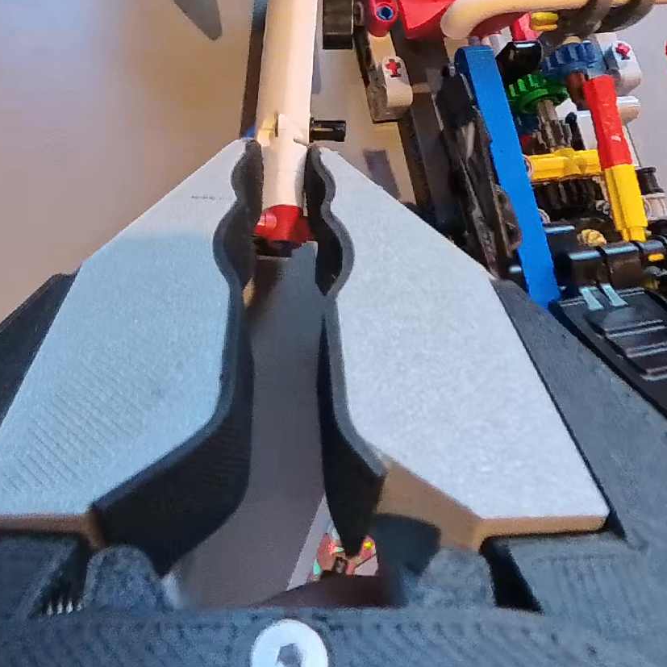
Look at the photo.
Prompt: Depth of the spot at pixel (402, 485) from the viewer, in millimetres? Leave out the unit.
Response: 72

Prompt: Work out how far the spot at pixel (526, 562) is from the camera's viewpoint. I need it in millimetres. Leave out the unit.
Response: 67

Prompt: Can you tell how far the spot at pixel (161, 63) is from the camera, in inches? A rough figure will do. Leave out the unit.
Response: 7

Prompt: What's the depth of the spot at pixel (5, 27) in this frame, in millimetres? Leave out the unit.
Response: 176

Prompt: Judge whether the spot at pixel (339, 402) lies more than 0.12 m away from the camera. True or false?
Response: False

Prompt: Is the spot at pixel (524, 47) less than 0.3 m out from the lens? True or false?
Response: True

